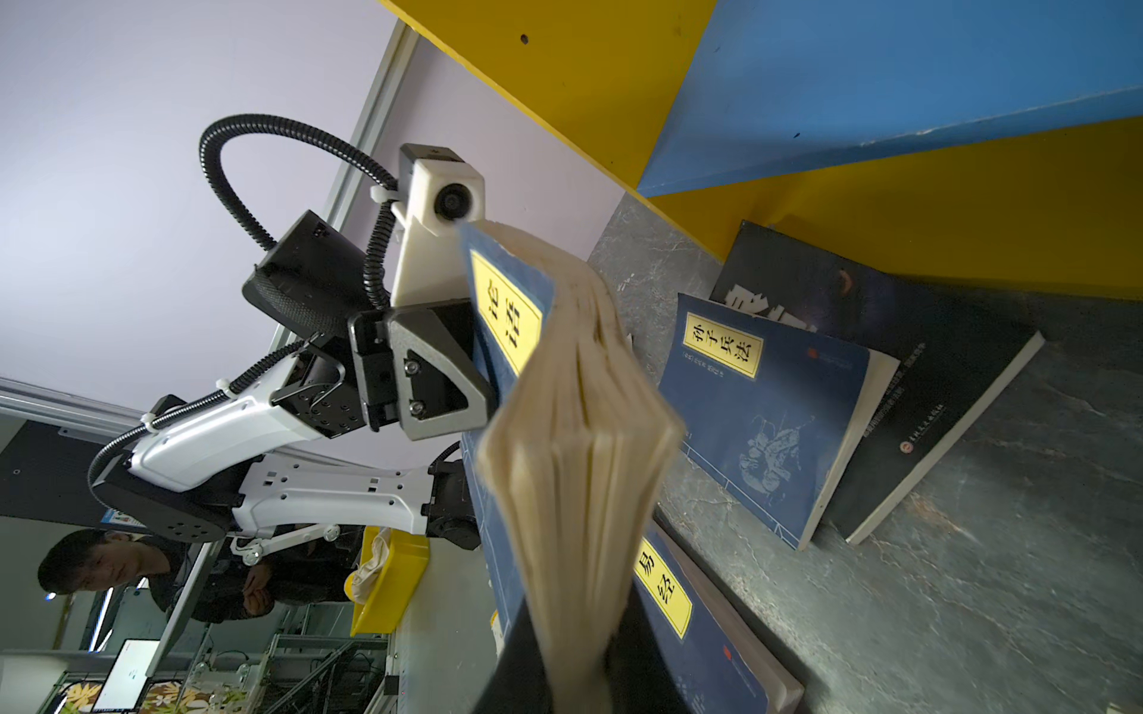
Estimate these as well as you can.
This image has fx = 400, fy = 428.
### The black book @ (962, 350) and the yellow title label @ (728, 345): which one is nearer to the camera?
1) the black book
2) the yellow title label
1

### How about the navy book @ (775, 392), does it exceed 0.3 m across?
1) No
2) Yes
1

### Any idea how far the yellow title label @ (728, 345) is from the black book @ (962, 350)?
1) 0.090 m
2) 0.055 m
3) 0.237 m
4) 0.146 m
4

